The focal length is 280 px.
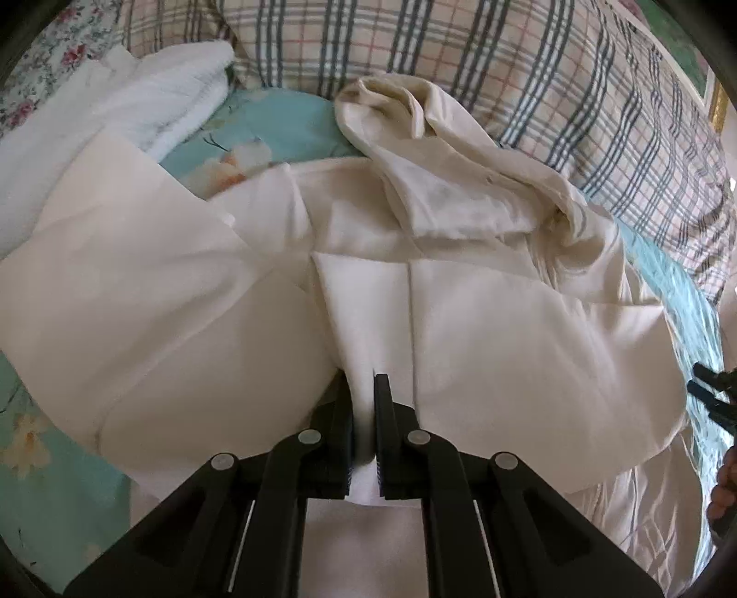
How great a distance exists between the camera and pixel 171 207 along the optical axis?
0.529 feet

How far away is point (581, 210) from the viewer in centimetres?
18.8

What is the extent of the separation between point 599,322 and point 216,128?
42.6cm

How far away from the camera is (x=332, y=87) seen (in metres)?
0.271

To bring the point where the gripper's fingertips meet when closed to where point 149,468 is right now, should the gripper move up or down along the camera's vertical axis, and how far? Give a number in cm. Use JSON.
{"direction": "down", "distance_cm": 3.5}

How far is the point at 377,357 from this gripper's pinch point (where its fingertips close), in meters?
0.014

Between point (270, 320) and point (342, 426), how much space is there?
69 millimetres

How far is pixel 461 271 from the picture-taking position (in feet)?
0.570

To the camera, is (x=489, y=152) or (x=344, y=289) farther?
(x=489, y=152)

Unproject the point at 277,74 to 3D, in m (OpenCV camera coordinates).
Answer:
(-0.108, -0.294, 0.253)

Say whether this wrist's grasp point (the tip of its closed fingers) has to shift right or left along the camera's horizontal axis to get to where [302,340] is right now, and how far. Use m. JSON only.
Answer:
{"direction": "left", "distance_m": 0.029}

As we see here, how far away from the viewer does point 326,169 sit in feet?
0.711

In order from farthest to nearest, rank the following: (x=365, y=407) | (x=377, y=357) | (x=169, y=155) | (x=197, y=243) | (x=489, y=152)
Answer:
(x=489, y=152) → (x=169, y=155) → (x=197, y=243) → (x=377, y=357) → (x=365, y=407)

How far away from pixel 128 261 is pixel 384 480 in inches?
7.44

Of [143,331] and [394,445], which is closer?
[394,445]

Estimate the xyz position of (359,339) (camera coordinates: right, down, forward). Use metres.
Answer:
(-0.002, 0.014, 0.132)

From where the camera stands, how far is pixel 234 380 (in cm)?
11.7

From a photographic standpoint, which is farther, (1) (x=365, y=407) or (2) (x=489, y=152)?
(2) (x=489, y=152)

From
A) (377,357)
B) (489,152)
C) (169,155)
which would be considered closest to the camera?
(377,357)

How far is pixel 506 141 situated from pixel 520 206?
13.0cm

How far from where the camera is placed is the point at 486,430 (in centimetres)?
12.8

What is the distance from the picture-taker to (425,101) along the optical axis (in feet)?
0.858

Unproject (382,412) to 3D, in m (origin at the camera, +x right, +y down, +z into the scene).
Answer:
(0.007, 0.037, 0.097)

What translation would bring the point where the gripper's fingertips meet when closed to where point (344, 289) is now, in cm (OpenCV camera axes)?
(-0.9, -4.5, 1.4)

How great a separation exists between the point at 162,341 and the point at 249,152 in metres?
0.182

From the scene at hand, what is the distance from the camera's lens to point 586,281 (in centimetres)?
22.5

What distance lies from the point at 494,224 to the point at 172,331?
24.2 centimetres
